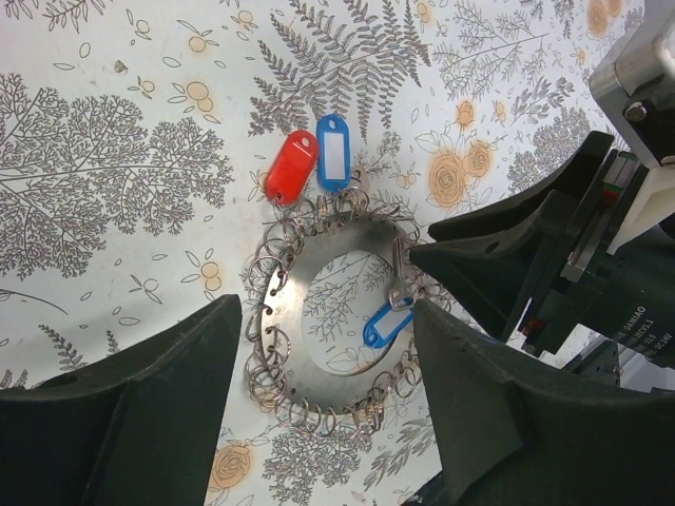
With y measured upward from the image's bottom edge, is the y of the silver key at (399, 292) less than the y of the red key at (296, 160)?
yes

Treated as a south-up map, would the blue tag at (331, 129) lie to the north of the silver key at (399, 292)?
no

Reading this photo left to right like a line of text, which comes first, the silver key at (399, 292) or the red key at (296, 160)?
the red key

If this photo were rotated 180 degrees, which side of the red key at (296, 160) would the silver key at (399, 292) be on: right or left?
left

